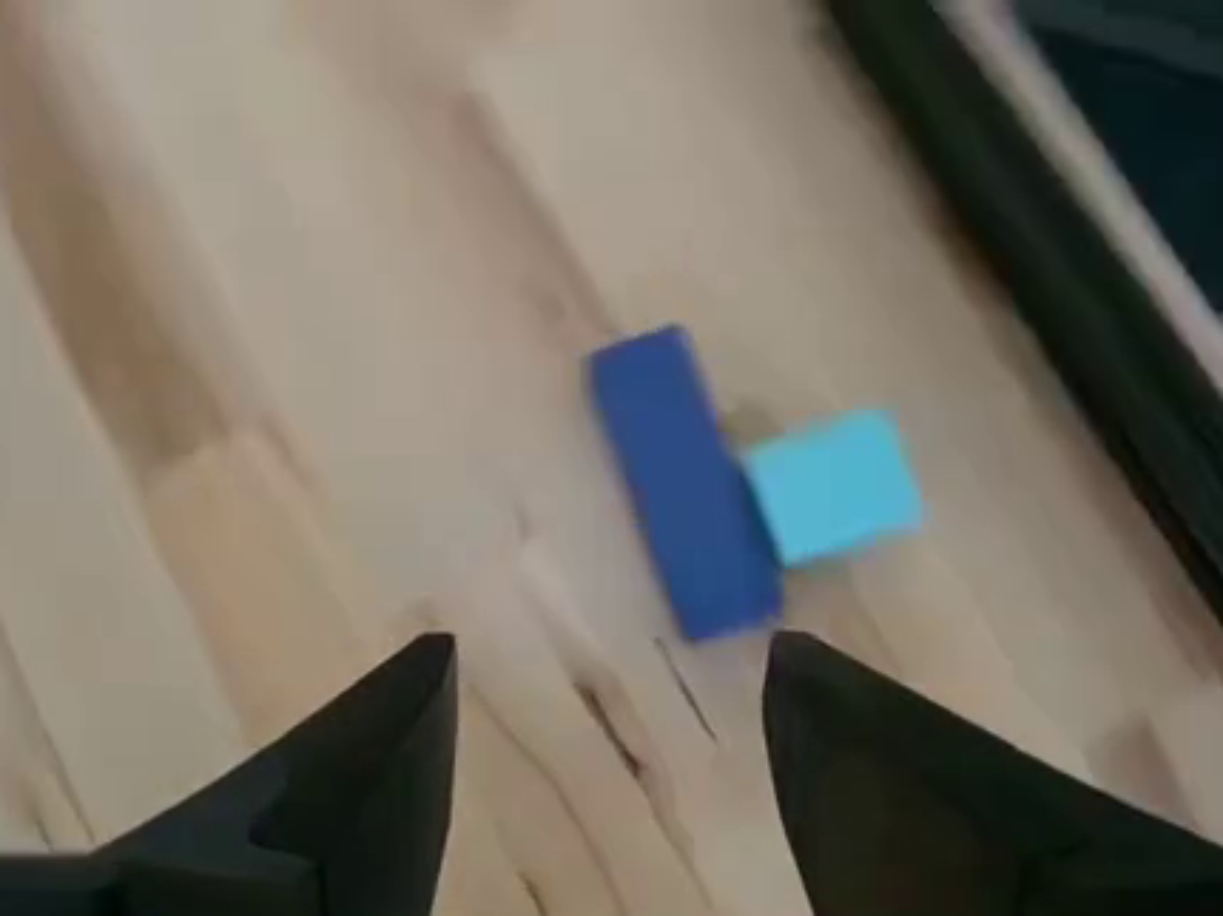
**Question:** Give me the width of the cyan cube @ (831, 485), please. A rough figure will do.
**Answer:** 4 centimetres.

**Question:** Could you work out the distance between the blue bar @ (684, 482) and the cyan cube @ (831, 485)? A rough figure will do.
**Answer:** 4 centimetres.

